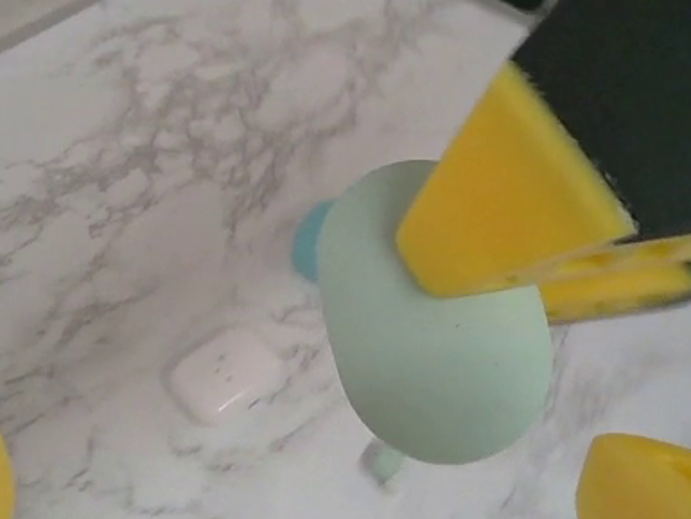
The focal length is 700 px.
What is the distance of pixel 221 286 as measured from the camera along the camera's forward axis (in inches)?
17.22

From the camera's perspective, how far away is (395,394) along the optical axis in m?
0.132

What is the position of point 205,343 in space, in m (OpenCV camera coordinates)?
(-0.083, 0.050, 0.410)

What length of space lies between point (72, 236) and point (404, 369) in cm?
36.7

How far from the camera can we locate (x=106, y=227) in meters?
0.452

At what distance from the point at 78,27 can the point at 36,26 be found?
0.038m

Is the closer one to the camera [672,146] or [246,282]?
[672,146]

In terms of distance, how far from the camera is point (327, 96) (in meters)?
0.569

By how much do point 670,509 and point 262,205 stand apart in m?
0.428

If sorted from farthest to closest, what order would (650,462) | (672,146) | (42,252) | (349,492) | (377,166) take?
1. (377,166)
2. (42,252)
3. (349,492)
4. (672,146)
5. (650,462)

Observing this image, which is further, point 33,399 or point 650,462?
point 33,399

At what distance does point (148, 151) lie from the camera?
50.0 centimetres

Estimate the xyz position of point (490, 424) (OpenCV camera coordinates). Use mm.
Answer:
(26, 30, 131)

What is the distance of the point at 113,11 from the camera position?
0.602m

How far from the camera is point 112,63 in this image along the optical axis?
55.8 cm

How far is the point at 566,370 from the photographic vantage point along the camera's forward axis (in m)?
0.438

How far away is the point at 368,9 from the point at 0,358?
0.453m

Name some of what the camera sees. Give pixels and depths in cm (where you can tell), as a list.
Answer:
- mint earbud [384,460]
- marble table [78,180]: 47.4 cm
- mint green charging case [435,361]: 13.0 cm
